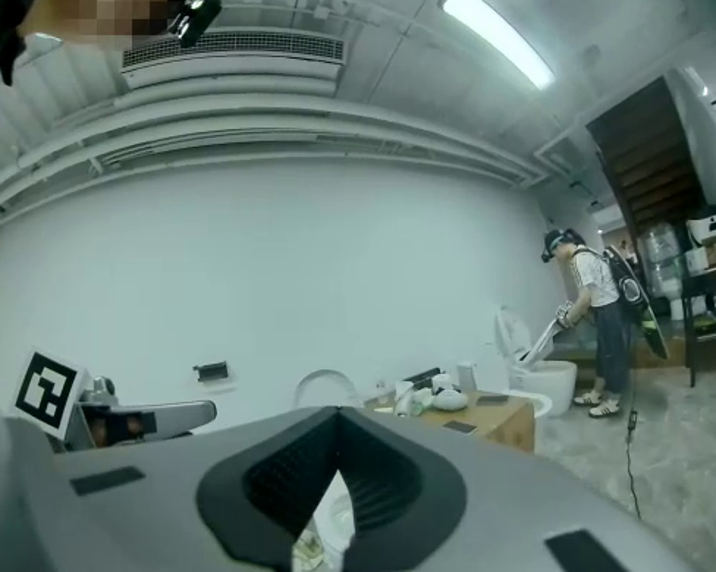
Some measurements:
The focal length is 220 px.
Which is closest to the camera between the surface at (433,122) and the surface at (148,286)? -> The surface at (148,286).
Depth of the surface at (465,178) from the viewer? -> About 2.36 meters.
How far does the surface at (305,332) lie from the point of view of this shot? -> About 1.30 meters.
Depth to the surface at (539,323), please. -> About 2.27 meters.
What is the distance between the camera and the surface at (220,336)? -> About 1.11 meters.
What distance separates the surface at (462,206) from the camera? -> About 2.18 meters.
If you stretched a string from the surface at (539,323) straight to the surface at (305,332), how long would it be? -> About 2.70 meters.
